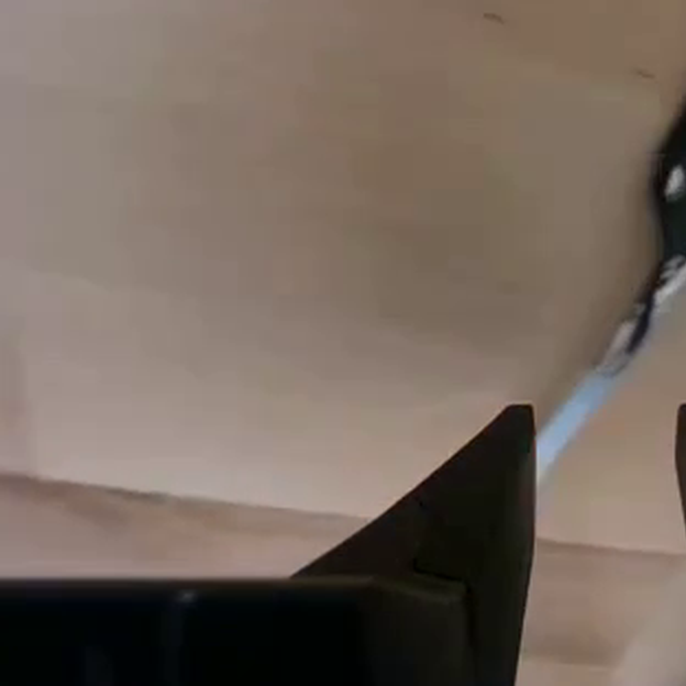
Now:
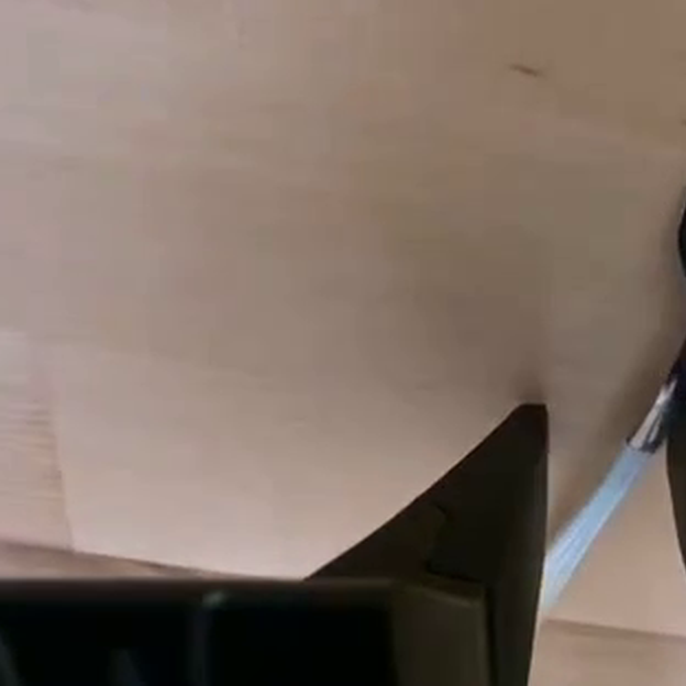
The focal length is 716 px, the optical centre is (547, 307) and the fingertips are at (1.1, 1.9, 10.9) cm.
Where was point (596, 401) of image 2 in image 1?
[564, 328]
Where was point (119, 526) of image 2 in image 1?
[81, 453]
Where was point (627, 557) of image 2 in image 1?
[587, 472]
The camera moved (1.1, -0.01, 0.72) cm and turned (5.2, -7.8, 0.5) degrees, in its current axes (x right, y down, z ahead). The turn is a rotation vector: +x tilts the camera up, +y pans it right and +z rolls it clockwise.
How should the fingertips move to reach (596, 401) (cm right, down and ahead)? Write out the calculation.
Match in image 1: (564, 328)
Lens distortion: small
With the camera's turn undone = (564, 328) rotated by (-5.2, 7.8, -0.5) degrees = (663, 394)
Parallax in x = 663 − 596 = 67 px
Pixels from centre = 663 − 547 = 116 px
Depth = (focal length × move right − pixels from centre × move ahead) ÷ parallax = (716 × 1.1 − 116 × 0.72) ÷ 67 = (787.6 − 83.52) ÷ 67 = 704.08 ÷ 67 = 10.5 cm
Right of the camera = (x − centre x) × depth ÷ focal length = (596 − 547) × 10.5 ÷ 716 = 0.7 cm
Down from the camera = (y − centre y) × depth ÷ focal length = (401 − 307) × 10.5 ÷ 716 = 1.4 cm
From the fingertips = (right, down, depth) − fingertips = (0.7, 1.4, 10.5) − (1.1, 1.9, 10.9) = (-0.4, -0.5, -0.4) cm
If I closed now, would that point be between the fingertips? yes
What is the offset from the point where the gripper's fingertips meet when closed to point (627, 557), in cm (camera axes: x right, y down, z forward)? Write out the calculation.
Match in image 1: (587, 472)
Lens distortion: small
With the camera's turn undone = (587, 472) rotated by (-5.2, 7.8, -0.5) degrees = (690, 545)
Parallax in x = 690 − 627 = 63 px
Pixels from centre = 690 − 547 = 143 px
Depth = (focal length × move right − pixels from centre × move ahead) ÷ parallax = (716 × 1.1 − 143 × 0.72) ÷ 63 = (787.6 − 102.96) ÷ 63 = 684.64 ÷ 63 = 10.9 cm
Right of the camera = (x − centre x) × depth ÷ focal length = (627 − 547) × 10.9 ÷ 716 = 1.2 cm
Down from the camera = (y − centre y) × depth ÷ focal length = (557 − 307) × 10.9 ÷ 716 = 3.8 cm
From the fingertips = (right, down, depth) − fingertips = (1.2, 3.8, 10.9) − (1.1, 1.9, 10.9) = (0.1, 1.9, 0.0) cm
If I closed now, would that point be between the fingertips? no
